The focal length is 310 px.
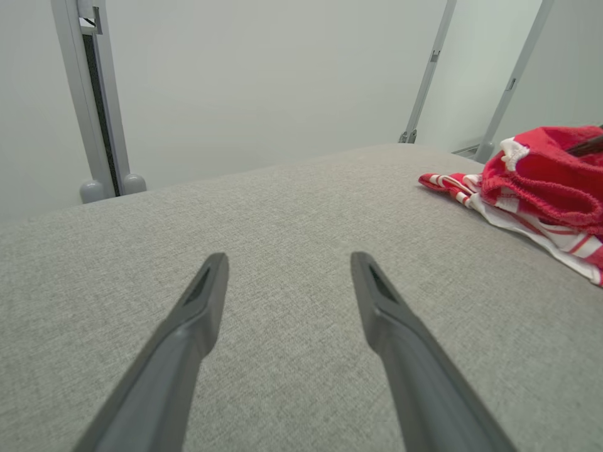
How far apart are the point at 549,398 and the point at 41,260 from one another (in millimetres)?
308

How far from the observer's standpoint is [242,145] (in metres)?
0.691

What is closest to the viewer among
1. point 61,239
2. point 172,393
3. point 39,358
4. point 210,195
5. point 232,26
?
point 172,393

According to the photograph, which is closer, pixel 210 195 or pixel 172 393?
pixel 172 393

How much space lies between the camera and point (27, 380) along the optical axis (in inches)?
5.08

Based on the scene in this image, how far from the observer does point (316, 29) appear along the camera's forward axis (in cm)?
66.6

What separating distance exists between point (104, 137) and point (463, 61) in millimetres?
1183

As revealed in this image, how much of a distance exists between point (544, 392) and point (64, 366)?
0.240m

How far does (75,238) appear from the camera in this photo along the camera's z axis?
217 mm

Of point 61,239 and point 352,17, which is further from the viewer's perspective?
point 352,17

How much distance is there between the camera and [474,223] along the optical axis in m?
0.306

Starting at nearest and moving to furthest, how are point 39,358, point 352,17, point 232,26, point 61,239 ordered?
point 39,358 < point 61,239 < point 232,26 < point 352,17

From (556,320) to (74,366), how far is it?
0.286 m

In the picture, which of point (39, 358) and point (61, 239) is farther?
point (61, 239)

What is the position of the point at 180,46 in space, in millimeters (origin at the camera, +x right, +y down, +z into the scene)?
(-203, -301, 503)

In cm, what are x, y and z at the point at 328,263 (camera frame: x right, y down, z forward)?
(1.9, 2.6, 21.9)

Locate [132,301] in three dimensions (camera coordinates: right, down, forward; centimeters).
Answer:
(-9.4, 4.2, 17.1)

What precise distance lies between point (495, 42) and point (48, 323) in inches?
56.56

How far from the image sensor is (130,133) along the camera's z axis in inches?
20.44

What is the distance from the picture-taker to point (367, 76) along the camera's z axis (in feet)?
2.796

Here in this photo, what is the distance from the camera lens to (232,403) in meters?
0.132

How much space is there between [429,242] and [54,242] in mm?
288

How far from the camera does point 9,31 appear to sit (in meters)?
0.354
